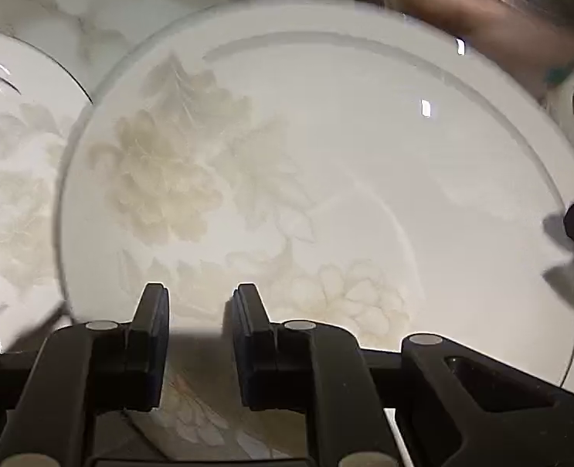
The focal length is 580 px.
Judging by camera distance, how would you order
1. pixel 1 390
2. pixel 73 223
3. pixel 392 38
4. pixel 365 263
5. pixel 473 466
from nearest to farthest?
pixel 473 466
pixel 1 390
pixel 73 223
pixel 365 263
pixel 392 38

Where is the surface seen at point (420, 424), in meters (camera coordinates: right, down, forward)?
(0.022, 0.031, 0.089)

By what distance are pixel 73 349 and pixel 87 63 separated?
0.611 ft

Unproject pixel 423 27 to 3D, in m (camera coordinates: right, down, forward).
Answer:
(0.064, -0.091, 0.248)

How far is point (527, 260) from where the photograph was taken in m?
0.222

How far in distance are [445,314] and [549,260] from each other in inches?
1.93

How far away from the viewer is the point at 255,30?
0.233 metres

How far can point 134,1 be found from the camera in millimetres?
269

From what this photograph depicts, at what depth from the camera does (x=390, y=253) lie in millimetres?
228

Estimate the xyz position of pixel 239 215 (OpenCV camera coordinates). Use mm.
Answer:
(-18, -7, 221)

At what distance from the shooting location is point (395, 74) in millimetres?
251

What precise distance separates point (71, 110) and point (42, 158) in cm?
2.3

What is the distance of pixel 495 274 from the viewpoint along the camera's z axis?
22.3 centimetres

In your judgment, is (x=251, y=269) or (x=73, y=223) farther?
(x=251, y=269)

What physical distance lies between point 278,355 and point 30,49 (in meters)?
0.183

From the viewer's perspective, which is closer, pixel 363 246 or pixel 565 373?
pixel 565 373

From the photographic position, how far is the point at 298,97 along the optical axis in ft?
0.802

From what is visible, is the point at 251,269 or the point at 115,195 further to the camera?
the point at 251,269

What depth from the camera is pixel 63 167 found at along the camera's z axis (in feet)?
0.571

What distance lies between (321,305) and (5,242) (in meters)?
0.117

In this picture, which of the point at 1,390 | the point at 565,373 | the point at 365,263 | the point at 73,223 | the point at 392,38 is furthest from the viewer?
the point at 392,38

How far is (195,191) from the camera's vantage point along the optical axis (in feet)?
0.706

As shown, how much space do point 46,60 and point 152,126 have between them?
0.206ft
